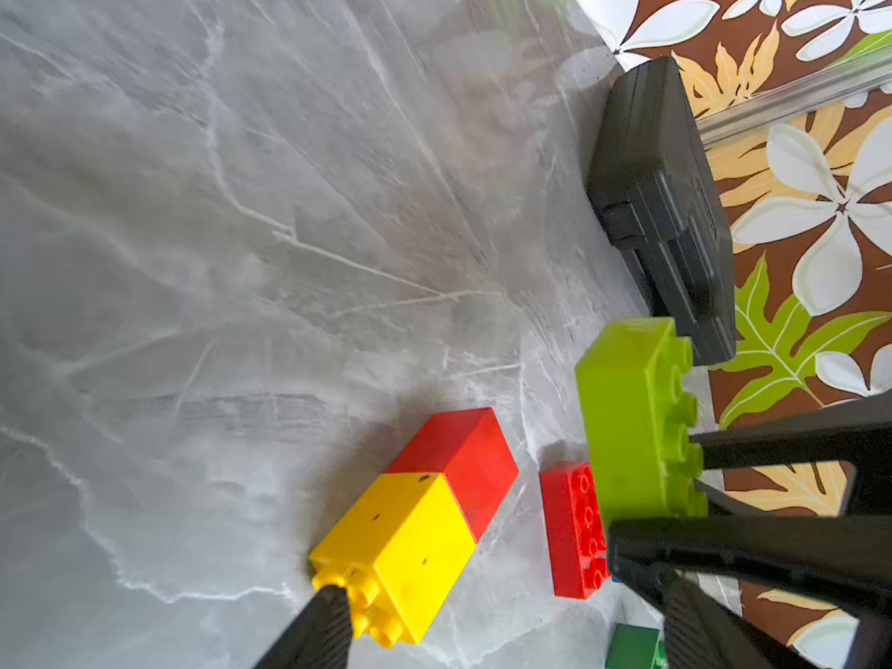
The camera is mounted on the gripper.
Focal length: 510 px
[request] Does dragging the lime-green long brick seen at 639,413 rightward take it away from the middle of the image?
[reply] yes
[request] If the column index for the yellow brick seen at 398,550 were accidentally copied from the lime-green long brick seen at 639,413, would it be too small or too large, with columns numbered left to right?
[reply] too large
